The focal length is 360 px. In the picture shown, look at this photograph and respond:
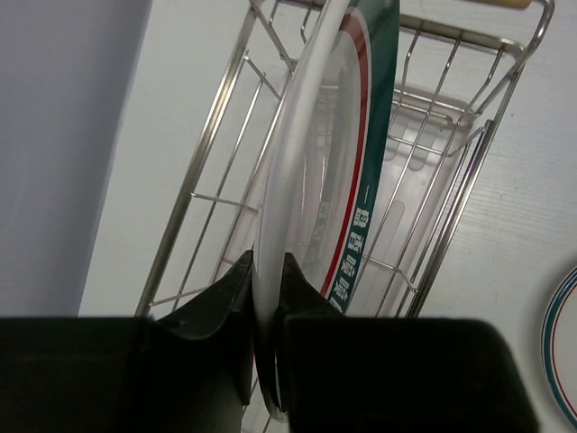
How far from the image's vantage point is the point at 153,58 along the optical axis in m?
0.428

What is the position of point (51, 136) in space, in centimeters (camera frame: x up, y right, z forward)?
(9.4, -26.0, 39.6)

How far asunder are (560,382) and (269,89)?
38.7cm

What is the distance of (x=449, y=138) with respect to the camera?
0.331 metres

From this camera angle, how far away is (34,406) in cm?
2.9

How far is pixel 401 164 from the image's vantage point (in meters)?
0.341

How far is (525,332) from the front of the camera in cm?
31.6

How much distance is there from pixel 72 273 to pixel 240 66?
0.369m

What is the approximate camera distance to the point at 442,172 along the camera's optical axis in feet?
1.099

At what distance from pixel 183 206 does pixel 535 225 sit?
30.5 centimetres

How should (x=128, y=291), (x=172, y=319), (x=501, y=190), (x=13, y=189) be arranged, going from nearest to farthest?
1. (x=172, y=319)
2. (x=501, y=190)
3. (x=13, y=189)
4. (x=128, y=291)

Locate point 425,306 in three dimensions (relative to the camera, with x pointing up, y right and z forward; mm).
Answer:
(-83, 139, 339)

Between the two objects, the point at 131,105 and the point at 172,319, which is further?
the point at 131,105

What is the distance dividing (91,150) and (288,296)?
43.7cm

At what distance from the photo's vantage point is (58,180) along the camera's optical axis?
1.375 ft

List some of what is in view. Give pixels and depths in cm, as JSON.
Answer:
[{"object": "dish rack", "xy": [199, 172], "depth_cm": 25.5}]

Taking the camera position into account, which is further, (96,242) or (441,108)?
(96,242)

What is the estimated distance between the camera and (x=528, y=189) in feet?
1.041
